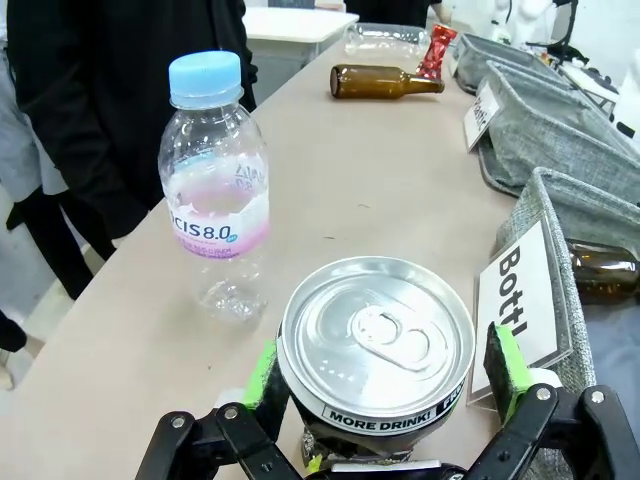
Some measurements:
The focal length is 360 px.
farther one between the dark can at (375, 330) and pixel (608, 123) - Pixel (608, 123).
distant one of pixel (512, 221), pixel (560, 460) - Pixel (512, 221).
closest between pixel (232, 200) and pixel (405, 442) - Pixel (405, 442).
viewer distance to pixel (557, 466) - 12.4 cm.
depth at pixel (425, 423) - 8.2 cm.
